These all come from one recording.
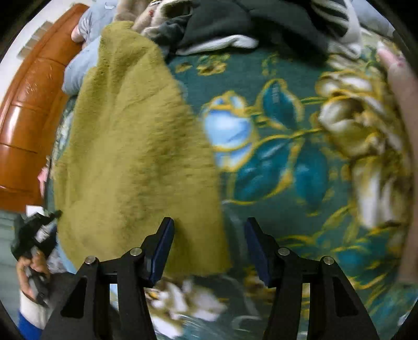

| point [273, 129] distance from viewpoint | 14 centimeters |
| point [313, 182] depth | 12 centimeters |
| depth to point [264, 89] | 15 centimeters |
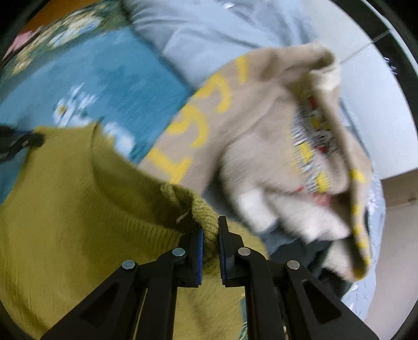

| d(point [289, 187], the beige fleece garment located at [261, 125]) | 9 centimeters |
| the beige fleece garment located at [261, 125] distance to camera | 20 centimeters |
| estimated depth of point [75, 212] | 14 centimeters |
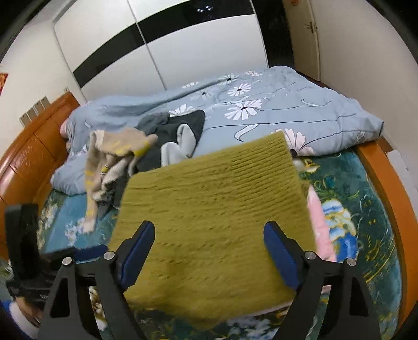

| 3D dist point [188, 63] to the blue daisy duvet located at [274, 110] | 118 centimeters |
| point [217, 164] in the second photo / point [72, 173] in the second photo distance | 19 centimeters |
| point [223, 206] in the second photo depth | 20 centimeters |
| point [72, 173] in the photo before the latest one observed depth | 14 centimeters |
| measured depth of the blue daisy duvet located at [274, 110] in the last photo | 46 centimeters |
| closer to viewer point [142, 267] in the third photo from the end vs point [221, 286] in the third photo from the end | Point [142, 267] in the third photo from the end |
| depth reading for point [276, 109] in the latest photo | 46 centimeters |
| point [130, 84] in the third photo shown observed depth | 131 centimeters |
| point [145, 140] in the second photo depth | 22 centimeters |
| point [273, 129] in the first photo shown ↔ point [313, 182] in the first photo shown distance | 6 centimeters |
